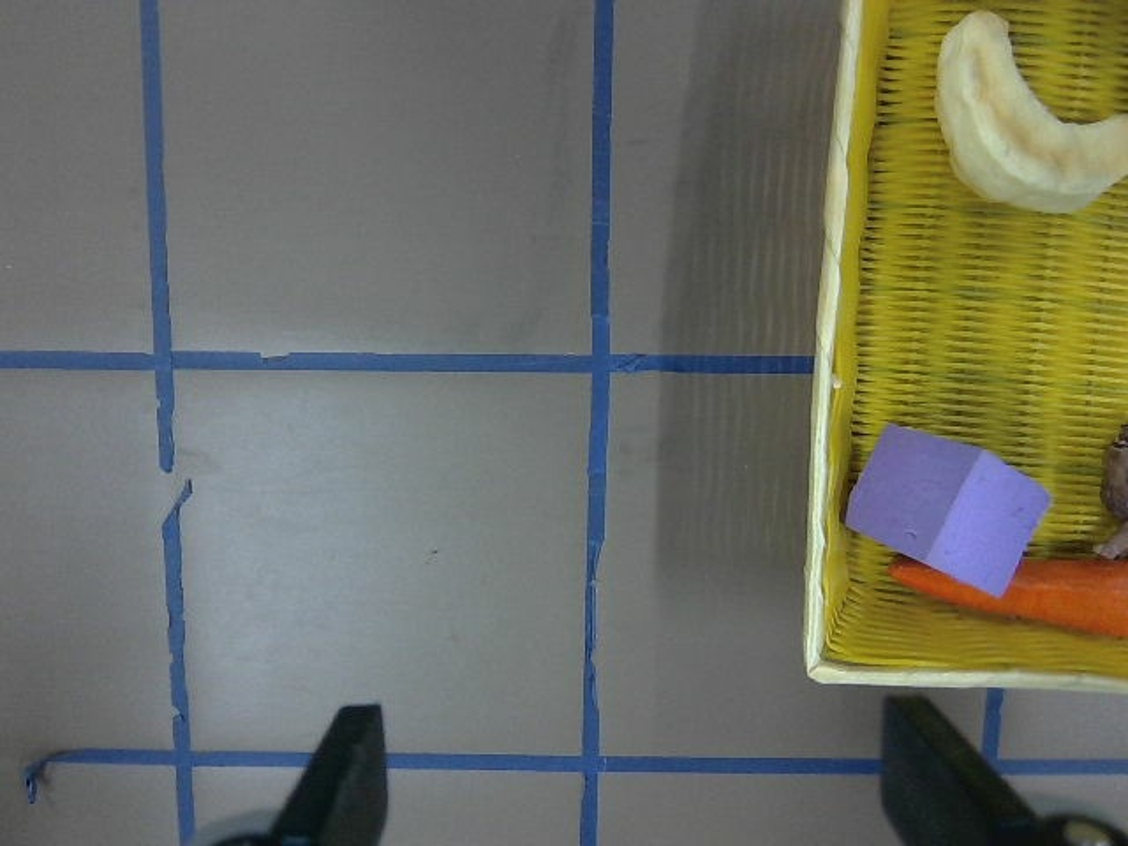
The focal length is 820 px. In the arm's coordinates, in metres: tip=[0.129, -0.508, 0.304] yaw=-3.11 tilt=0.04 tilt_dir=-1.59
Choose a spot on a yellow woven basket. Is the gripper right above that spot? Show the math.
Yellow woven basket: at (973, 316)
Spot straight below the gripper: (592, 492)
Gap right in the image ≈ 0.208 m
Gap up in the image ≈ 0.094 m
Image right, in the arm's axes = (cos(yaw), sin(yaw)) = (cos(-3.11), sin(-3.11)) = (-1.000, -0.032)
Image up, in the arm's axes = (-sin(yaw), cos(yaw)) = (0.032, -1.000)
Move = gap right * image right + gap up * image up = 0.208 * (-1.000, -0.032) + 0.094 * (0.032, -1.000) = (-0.205, -0.101) m
New position = tip + move = (0.129, -0.508) + (-0.205, -0.101) = (-0.076, -0.609) m
Distance to move = sqrt((-0.205)^2 + (-0.101)^2) = 0.229 m
Lined up (within 0.02 m)? 0.229 >= 0.02, so no
